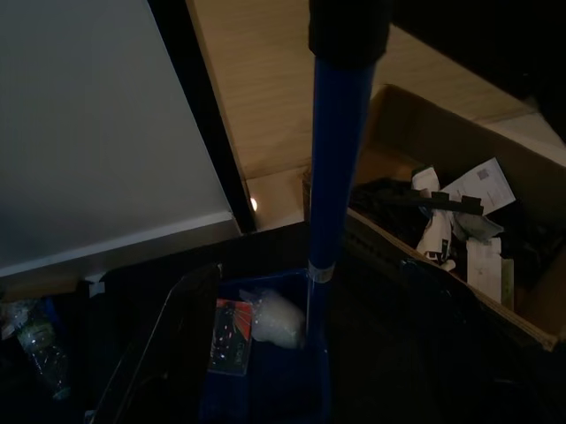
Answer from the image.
(1) Which lies at a shorter distance from the camera: point (373,68) or point (386,241)?
Solution: Looks like point (373,68).
(2) Determine whether point (112,334) is located at a distance greater than 30 centimeters from the camera.
Solution: Yep
(3) Point (68,210) vs point (98,332): is the first one nearer the camera?
Solution: Yep
(4) What's the camera depth reading for point (361,336), in centimeters? Roughly is fine.
Solution: The camera is 62 centimeters from point (361,336).
